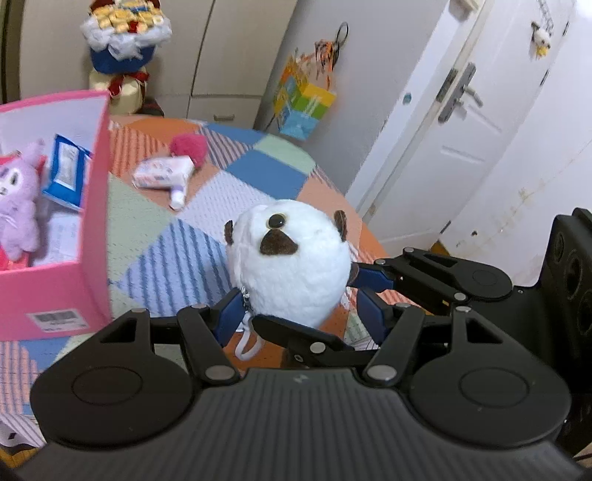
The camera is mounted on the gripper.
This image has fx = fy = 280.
the open pink box at (93, 222) distance from viewpoint - 18.7 cm.
the round white plush toy at (292, 266) range from camera - 13.7 cm.
lens-to-pink pom-pom at (189, 146) distance - 36.4 cm.
pixel (121, 72) distance from lens - 55.3 cm.
pixel (145, 30)/the white door at (463, 122) farther from lens - The white door at (463, 122).
